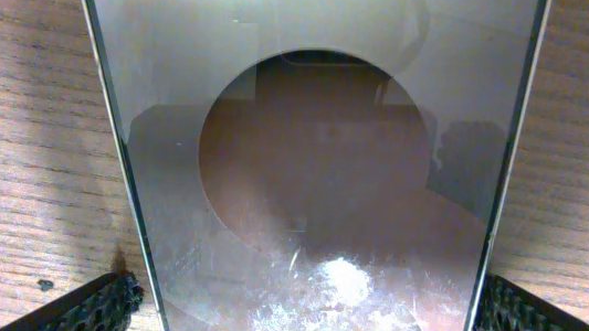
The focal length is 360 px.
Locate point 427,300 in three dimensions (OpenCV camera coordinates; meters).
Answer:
(0.032, 0.032, 0.084)

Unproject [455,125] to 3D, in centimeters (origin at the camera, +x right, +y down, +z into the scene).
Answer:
(3.1, -0.8, 6.9)

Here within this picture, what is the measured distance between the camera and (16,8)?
0.232 ft

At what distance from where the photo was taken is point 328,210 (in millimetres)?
75

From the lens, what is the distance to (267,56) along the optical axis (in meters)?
0.07

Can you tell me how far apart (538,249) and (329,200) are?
0.193ft

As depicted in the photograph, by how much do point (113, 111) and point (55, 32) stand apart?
2.1 cm

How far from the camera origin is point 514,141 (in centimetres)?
7.1

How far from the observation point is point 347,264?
0.08 metres

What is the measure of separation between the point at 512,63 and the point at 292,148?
0.143 ft

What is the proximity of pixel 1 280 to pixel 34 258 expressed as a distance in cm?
1.3

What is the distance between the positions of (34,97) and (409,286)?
0.305ft

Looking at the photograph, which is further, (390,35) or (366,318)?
(366,318)

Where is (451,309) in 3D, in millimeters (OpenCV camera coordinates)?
(38, 35, 85)

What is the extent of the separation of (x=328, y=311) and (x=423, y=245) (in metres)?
0.03

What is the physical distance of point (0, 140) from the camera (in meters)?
0.08

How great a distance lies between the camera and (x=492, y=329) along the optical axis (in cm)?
8.4

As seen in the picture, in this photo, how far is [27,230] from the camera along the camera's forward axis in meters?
0.09

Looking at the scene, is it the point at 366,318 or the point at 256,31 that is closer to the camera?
the point at 256,31

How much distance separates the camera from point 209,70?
6.6 centimetres
